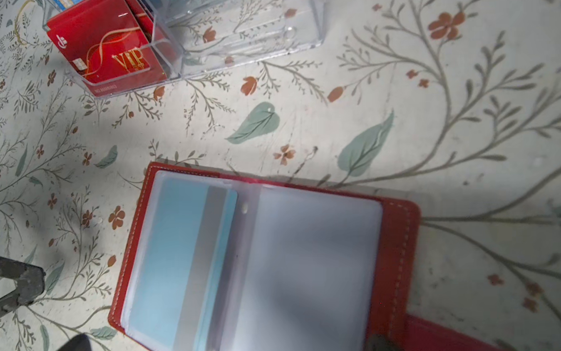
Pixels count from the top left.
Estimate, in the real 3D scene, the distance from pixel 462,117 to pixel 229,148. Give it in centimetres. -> 11.0 cm
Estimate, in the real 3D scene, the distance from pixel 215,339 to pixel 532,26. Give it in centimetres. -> 18.2 cm
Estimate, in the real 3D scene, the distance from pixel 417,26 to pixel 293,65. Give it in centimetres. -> 5.9 cm
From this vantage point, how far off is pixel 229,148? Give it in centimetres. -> 16.7 cm
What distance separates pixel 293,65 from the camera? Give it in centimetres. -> 16.5 cm
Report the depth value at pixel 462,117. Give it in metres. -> 0.131 m
